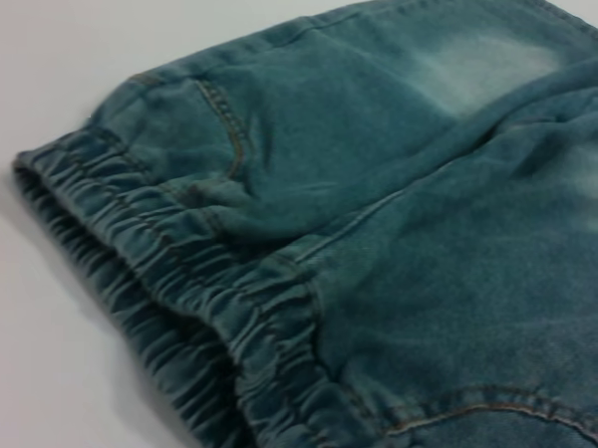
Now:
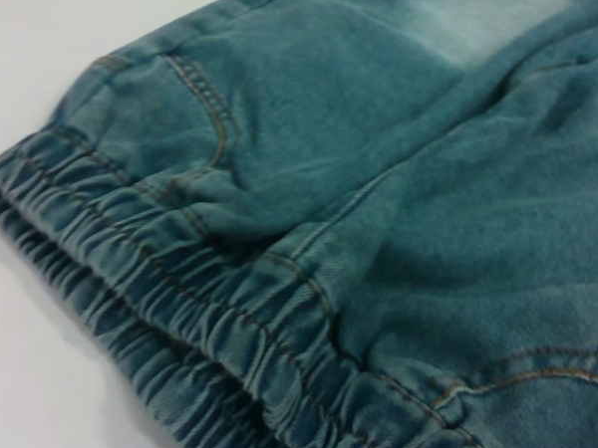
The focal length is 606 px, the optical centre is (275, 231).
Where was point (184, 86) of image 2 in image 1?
[209, 106]
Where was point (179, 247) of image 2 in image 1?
[195, 240]
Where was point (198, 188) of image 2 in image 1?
[216, 193]
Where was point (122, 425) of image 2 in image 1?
[130, 389]
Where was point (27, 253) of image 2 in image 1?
[57, 235]
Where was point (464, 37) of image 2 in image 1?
[461, 91]
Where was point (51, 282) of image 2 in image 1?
[77, 261]
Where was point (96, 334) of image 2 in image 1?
[113, 310]
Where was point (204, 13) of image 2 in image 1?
[232, 46]
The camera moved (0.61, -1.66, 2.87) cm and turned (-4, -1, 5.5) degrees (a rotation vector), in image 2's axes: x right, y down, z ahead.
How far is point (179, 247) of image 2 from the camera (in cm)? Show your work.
Same point in image 1: (195, 240)
Lens distortion: small
Corrected for the turn = (195, 240) rotated by (4, 1, -5.5) degrees = (205, 205)
Disparity in y = 205 − 247 = -42 px
Pixels from centre = 205 − 231 = -26 px
Depth = (focal length × move down − pixels from centre × move ahead) ÷ disparity = (606 × (-1.66) − (-26) × 2.87) ÷ (-42) = (-1005.96 − (-74.62)) ÷ (-42) = -931.34 ÷ (-42) = 22.2 cm
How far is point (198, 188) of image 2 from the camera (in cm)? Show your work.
Same point in image 1: (216, 193)
Lens distortion: small
Corrected for the turn = (216, 193) rotated by (4, 1, -5.5) degrees = (221, 156)
Disparity in y = 156 − 188 = -32 px
Pixels from centre = 156 − 231 = -75 px
Depth = (focal length × move down − pixels from centre × move ahead) ÷ disparity = (606 × (-1.66) − (-75) × 2.87) ÷ (-32) = (-1005.96 − (-215.25)) ÷ (-32) = -790.71 ÷ (-32) = 24.7 cm
